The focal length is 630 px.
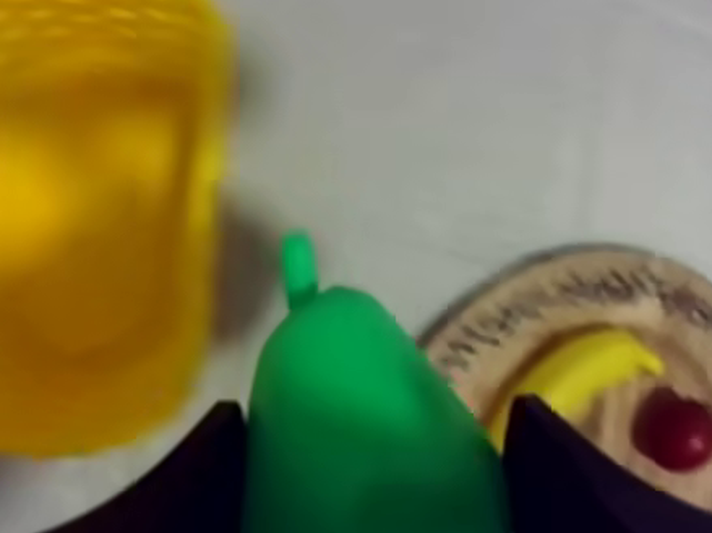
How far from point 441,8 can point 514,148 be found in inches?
4.14

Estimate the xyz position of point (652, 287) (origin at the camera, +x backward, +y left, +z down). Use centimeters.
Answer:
(-38.8, -19.9, 1.3)

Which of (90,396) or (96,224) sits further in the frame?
(96,224)

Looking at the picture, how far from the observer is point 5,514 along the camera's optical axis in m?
0.345

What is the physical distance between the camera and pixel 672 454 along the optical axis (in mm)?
360

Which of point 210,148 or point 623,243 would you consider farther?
point 623,243

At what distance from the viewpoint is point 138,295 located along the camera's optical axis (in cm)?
35.4

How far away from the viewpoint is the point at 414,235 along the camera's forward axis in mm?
384

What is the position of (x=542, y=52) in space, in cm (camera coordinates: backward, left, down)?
(-39.5, -12.6, -14.6)

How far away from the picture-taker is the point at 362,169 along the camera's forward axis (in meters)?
0.382

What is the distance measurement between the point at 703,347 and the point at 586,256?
11.9cm

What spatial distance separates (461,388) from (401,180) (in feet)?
0.432

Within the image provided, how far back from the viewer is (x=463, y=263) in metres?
0.386

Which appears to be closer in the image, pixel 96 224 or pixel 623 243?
pixel 96 224

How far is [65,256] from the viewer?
0.349m

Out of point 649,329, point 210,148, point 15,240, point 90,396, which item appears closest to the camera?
point 210,148

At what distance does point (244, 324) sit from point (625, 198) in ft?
0.869

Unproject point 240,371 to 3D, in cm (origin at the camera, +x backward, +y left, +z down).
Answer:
(-36.8, 6.9, 6.3)

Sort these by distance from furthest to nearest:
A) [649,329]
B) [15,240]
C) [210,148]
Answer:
1. [649,329]
2. [15,240]
3. [210,148]

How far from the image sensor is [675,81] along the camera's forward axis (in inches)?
16.00

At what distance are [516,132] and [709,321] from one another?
0.194m

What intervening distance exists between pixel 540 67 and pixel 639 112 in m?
0.081

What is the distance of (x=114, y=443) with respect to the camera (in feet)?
0.808
